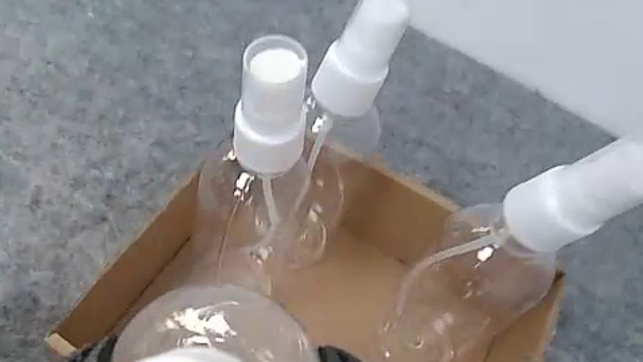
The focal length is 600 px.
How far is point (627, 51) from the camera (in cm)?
35.9
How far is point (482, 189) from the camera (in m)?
0.350
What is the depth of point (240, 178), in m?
0.210
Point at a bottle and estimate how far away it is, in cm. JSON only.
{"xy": [488, 268], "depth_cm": 20.7}
